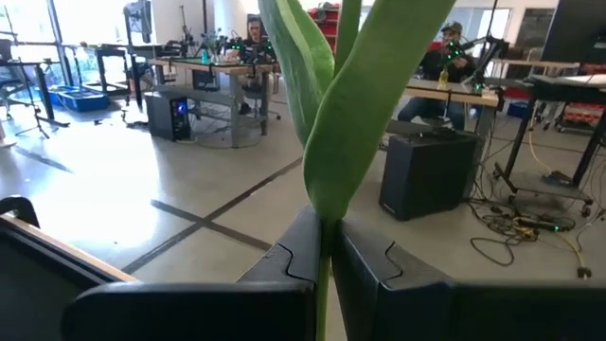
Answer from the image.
Prompt: Which object has the greater depth, point <566, 114> or point <224, 105>?
Response: Point <566, 114>

Prompt: Which object has the greater depth, point <115, 188> or point <586, 185>?
Response: Point <586, 185>

Prompt: Which object has the greater depth, point <131, 179> or point <133, 63>?
Response: Point <133, 63>

